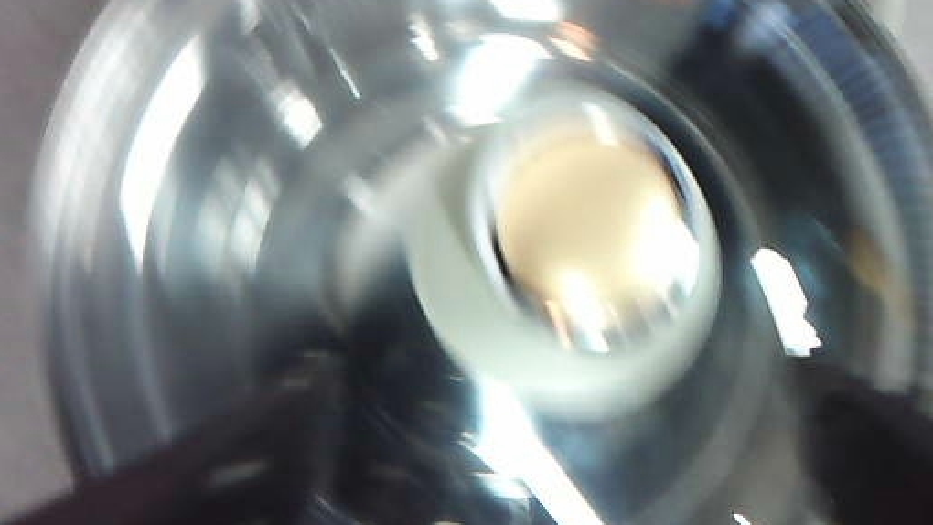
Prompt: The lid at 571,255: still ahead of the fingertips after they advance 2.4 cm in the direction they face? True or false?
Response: True.

